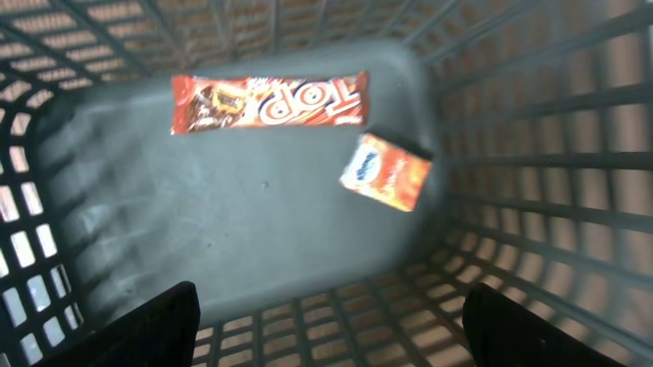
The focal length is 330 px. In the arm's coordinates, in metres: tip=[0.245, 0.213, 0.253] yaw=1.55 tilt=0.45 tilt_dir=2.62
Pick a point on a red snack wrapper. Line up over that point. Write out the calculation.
Red snack wrapper: at (248, 102)
Spot straight below the gripper: (273, 203)
Error right in the picture: about -0.022 m
Error up in the picture: about 0.093 m
Picture right, in the arm's axes = (cos(yaw), sin(yaw)) = (cos(1.55), sin(1.55)) = (0.021, 1.000)
Picture up, in the arm's axes = (-sin(yaw), cos(yaw)) = (-1.000, 0.021)
Move = error right * picture right + error up * picture up = -0.022 * (0.021, 1.000) + 0.093 * (-1.000, 0.021) = (-0.093, -0.020) m
Target = tip + move = (0.245, 0.213) + (-0.093, -0.020) = (0.152, 0.193) m
Distance to move = sqrt((-0.093)^2 + (-0.020)^2) = 0.095 m
Lined up to begin with (within 0.02 m)? 0.095 >= 0.02, so no
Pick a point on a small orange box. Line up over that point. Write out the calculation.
Small orange box: at (386, 172)
Spot straight below the gripper: (273, 203)
Error right in the picture: about 0.102 m
Error up in the picture: about 0.030 m
Picture right, in the arm's axes = (cos(yaw), sin(yaw)) = (cos(1.55), sin(1.55)) = (0.021, 1.000)
Picture up, in the arm's axes = (-sin(yaw), cos(yaw)) = (-1.000, 0.021)
Move = error right * picture right + error up * picture up = 0.102 * (0.021, 1.000) + 0.030 * (-1.000, 0.021) = (-0.028, 0.103) m
Target = tip + move = (0.245, 0.213) + (-0.028, 0.103) = (0.217, 0.316) m
Distance to move = sqrt((-0.028)^2 + 0.103^2) = 0.107 m
Lined up to begin with (within 0.02 m)? 0.107 >= 0.02, so no
